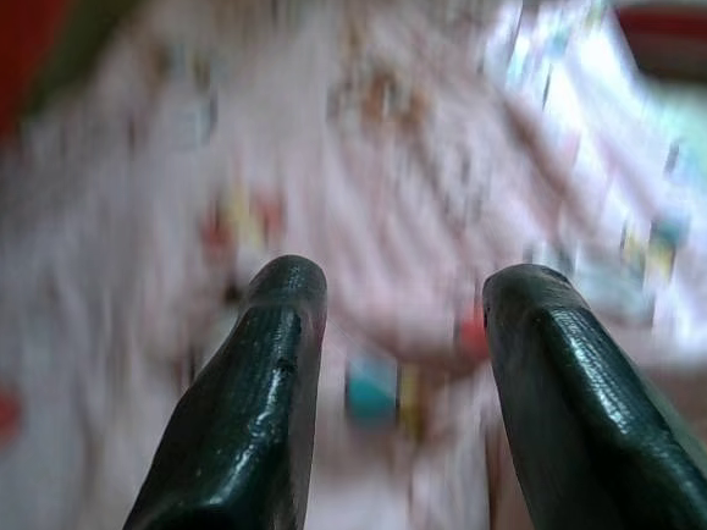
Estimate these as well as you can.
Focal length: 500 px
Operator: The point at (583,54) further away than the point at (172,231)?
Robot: yes
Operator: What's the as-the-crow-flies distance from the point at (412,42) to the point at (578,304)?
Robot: 86.4 cm
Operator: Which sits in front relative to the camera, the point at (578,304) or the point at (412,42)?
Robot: the point at (578,304)
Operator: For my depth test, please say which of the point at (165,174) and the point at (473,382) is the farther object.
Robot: the point at (165,174)
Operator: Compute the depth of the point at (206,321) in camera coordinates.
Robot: 35.9 cm
